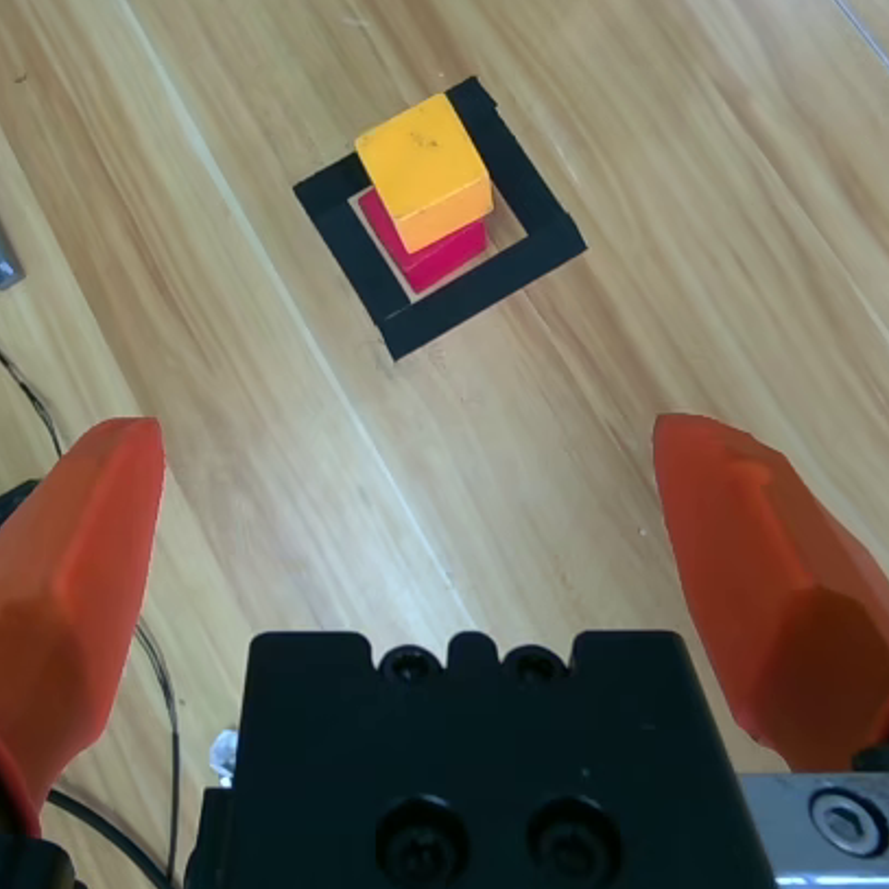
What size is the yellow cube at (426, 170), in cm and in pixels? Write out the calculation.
Physical size: about 5.0 cm
Opposite edges: (399, 116), (456, 229)
Size in the image = sqrt((456 - 399)^2 + (229 - 116)^2) = 127 px
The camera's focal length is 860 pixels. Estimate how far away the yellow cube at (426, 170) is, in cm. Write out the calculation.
Distance from the camera = focal length * physical size / size in the image = 860 * 5.0 / 127 = 33.9 cm
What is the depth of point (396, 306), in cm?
40.3
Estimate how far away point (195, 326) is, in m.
0.420
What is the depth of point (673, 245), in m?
0.384
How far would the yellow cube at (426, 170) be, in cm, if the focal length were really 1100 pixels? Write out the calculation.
Distance from the camera = focal length * physical size / size in the image = 1100 * 5.0 / 127 = 43.3 cm
